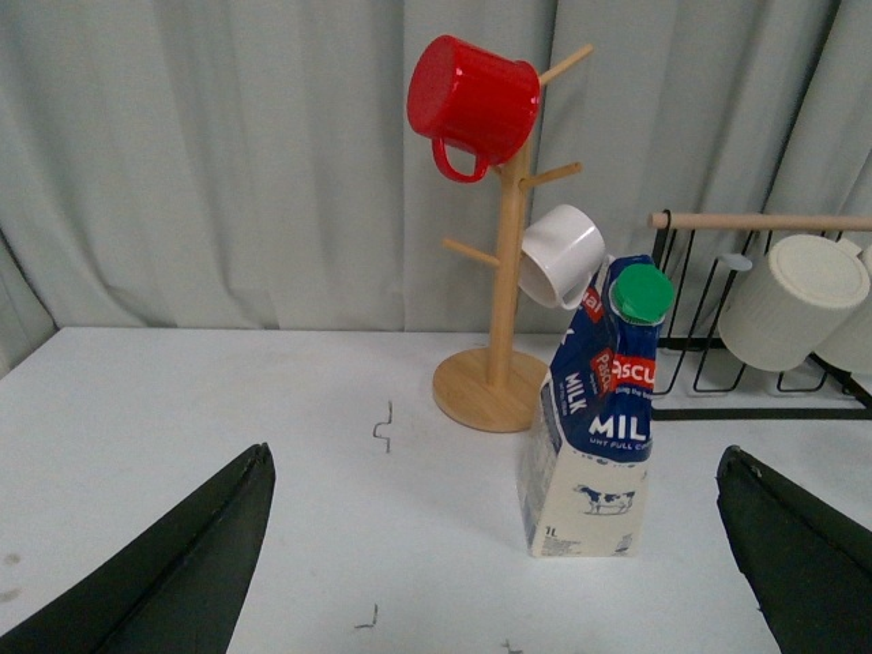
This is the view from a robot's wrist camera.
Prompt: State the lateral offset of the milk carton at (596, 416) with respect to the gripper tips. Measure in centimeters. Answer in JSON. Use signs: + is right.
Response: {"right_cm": 7.9}

